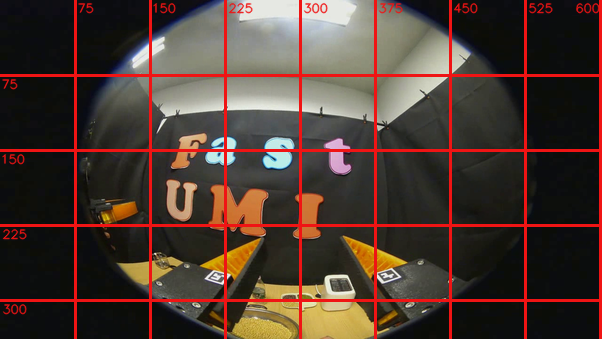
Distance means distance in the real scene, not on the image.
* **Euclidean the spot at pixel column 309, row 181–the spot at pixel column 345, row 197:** 0.20 meters.
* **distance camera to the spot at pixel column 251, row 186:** 0.69 meters.
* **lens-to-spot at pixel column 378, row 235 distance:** 0.72 meters.
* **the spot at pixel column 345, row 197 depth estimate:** 0.73 meters.
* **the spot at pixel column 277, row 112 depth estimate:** 0.80 meters.
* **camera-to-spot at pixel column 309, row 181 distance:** 0.72 meters.
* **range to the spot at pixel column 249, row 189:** 0.69 meters.
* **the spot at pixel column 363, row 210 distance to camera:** 0.73 meters.
